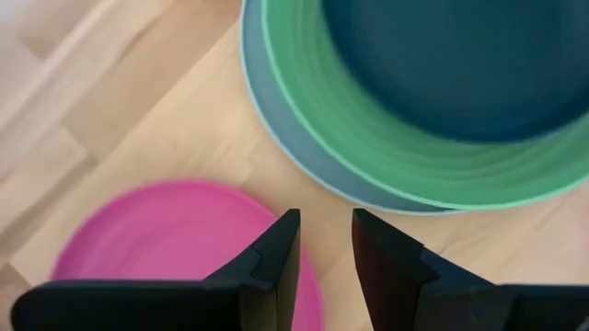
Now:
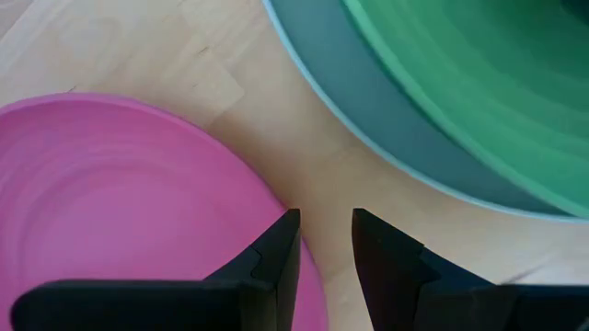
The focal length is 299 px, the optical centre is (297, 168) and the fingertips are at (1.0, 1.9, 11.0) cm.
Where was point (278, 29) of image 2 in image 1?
[270, 134]
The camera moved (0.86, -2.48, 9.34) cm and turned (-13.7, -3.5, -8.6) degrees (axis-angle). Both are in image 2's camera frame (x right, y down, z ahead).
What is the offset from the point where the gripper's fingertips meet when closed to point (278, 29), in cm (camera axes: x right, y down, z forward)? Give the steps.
In image 1: (270, 134)
Lens distortion: small
Without the rotation = (270, 134) rotated by (13.7, 3.5, 8.6) degrees = (299, 56)
Shift in y = 56 − 29 = 27 px
Pixels from centre = 56 − 168 = -112 px
Depth = (focal length × move down − pixels from centre × move ahead) ÷ shift = (299 × (-2.48) − (-112) × 9.34) ÷ 27 = (-741.52 − (-1046.08)) ÷ 27 = 304.56 ÷ 27 = 11.3 cm
Right of the camera = (x − centre x) × depth ÷ focal length = (278 − 297) × 11.3 ÷ 299 = -0.7 cm
Down from the camera = (y − centre y) × depth ÷ focal length = (29 − 168) × 11.3 ÷ 299 = -5.3 cm
Offset = (right, down, depth) − fingertips = (-0.7, -5.3, 11.3) − (1.0, 1.9, 11.0) = (-1.7, -7.2, 0.3) cm
If I closed now, would that point be between the fingertips? no
